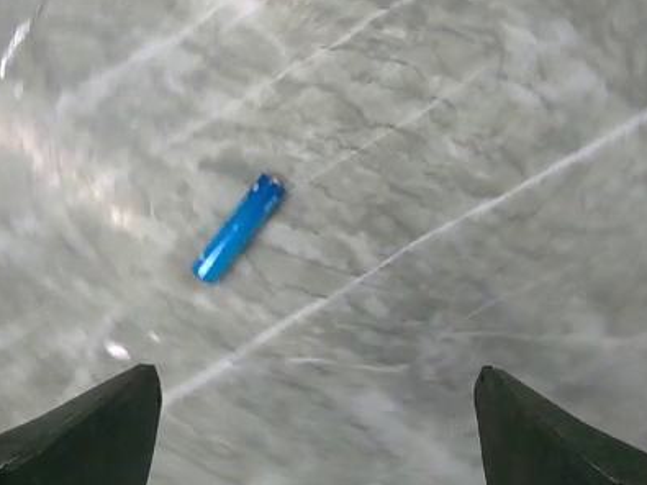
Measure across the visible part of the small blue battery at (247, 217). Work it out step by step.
True size ≈ 4.4 cm
Endpoints: (201, 280), (276, 180)
Apparent size = sqrt((276 - 201)^2 + (280 - 180)^2) = 125 px
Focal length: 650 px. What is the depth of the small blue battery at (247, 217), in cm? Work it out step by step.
Distance = focal length * true size / apparent size = 650 * 4.4 / 125 = 22.9 cm
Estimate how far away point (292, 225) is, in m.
0.23
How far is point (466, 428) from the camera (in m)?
0.25
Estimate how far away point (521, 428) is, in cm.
10.9
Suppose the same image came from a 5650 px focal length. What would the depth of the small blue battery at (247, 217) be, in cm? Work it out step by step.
Distance = focal length * true size / apparent size = 5650 * 4.4 / 125 = 198.9 cm
